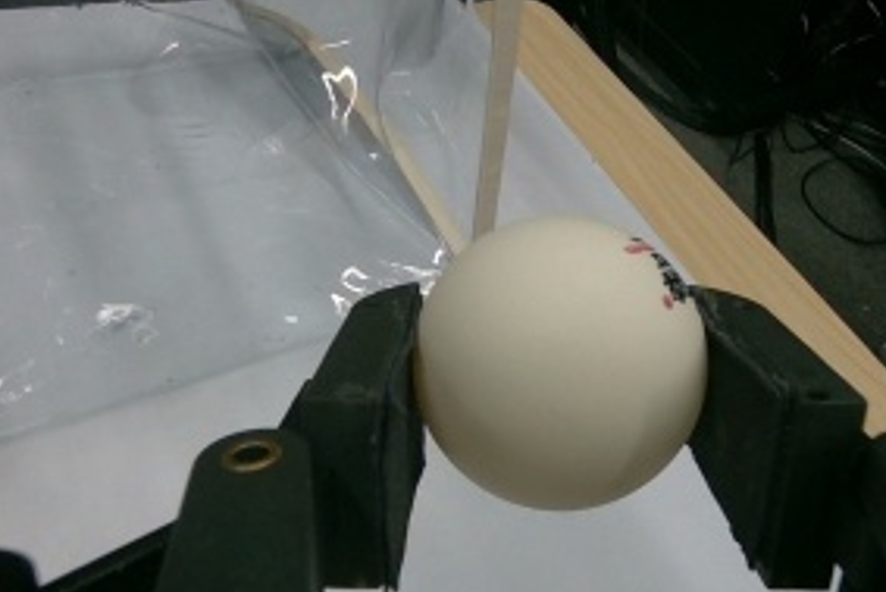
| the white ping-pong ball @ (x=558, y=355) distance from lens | 0.079 m. |
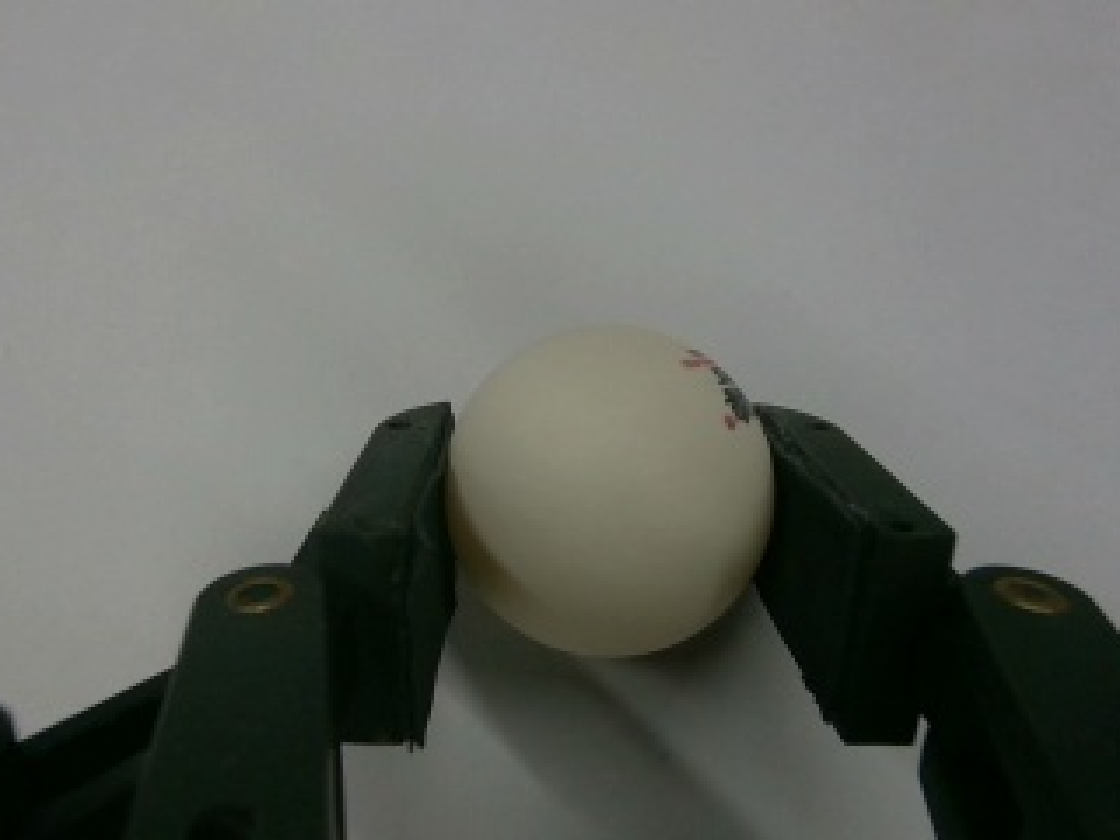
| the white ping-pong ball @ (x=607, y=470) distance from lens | 0.069 m. |
